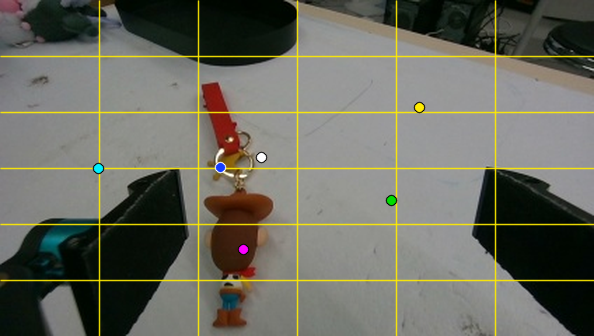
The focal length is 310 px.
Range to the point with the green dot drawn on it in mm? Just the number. 206
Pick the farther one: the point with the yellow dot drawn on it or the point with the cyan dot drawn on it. point with the yellow dot drawn on it
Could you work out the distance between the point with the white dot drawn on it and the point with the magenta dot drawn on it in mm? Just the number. 96
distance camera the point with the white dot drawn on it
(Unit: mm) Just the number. 240
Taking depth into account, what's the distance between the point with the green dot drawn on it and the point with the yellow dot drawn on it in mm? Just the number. 120
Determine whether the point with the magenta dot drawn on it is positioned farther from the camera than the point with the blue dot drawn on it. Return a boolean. False
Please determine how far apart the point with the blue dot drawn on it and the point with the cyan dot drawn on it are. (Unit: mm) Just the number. 97
